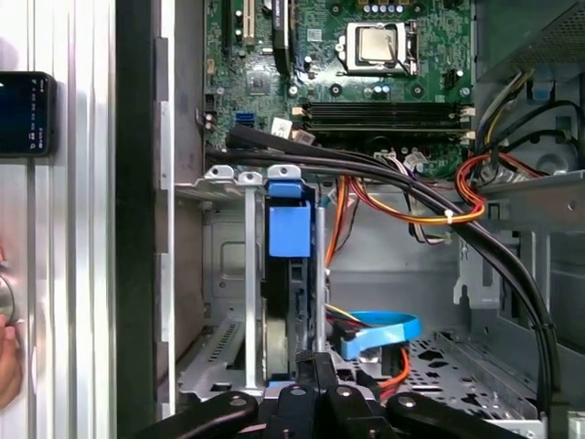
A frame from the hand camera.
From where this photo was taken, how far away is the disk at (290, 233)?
19 centimetres.
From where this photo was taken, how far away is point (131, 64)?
17 centimetres.
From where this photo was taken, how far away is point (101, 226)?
35 centimetres.
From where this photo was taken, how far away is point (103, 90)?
35 centimetres.
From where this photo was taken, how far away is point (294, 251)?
19 centimetres.
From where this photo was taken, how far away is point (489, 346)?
30 centimetres.
